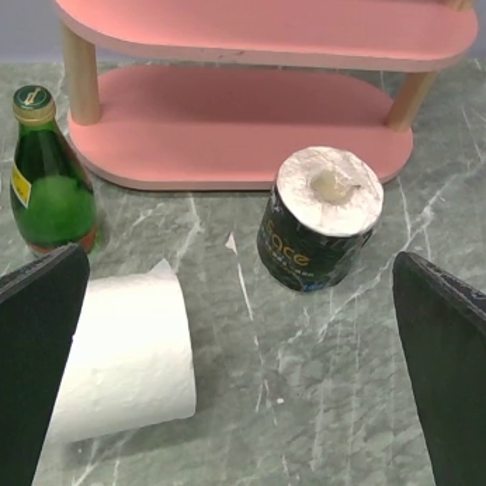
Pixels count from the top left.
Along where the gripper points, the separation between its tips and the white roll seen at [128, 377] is 57 mm.
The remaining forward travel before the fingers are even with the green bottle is 194 mm.
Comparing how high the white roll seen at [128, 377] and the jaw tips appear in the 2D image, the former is lower.
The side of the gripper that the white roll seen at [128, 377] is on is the left.
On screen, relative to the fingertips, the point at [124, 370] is lower.
